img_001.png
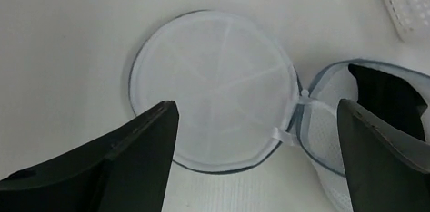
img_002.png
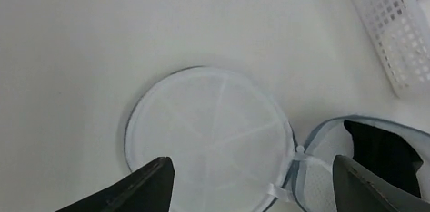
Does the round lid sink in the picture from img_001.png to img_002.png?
yes
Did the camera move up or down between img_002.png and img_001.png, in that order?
down
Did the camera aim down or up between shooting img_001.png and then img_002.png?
up
